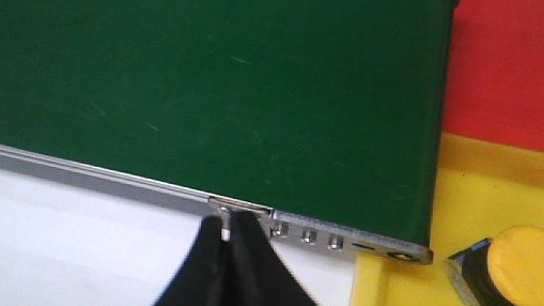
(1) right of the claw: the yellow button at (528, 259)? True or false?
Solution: true
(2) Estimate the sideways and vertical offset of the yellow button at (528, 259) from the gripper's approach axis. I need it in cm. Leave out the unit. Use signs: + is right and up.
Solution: 13.6, -7.7
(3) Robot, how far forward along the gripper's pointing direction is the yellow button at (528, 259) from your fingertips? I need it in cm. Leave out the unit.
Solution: 10.7
